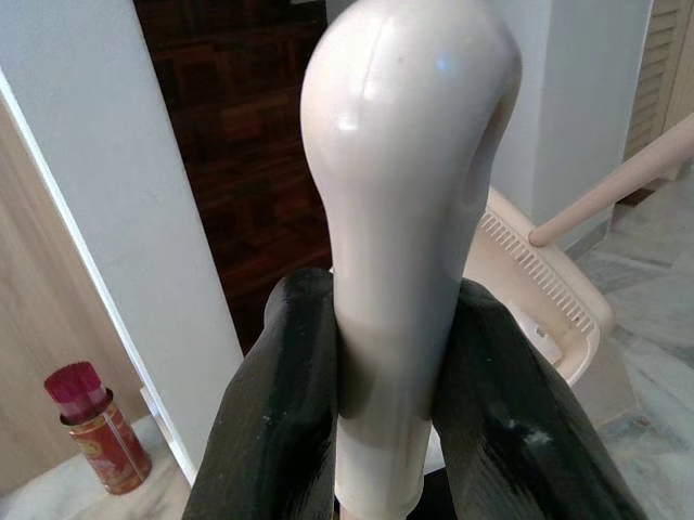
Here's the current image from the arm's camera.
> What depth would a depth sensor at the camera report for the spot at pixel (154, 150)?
54.1 centimeters.
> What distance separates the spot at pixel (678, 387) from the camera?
100.7 centimeters.
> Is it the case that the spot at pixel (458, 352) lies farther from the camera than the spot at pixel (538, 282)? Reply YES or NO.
NO.
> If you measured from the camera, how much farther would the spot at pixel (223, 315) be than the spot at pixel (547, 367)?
61.8 centimeters.
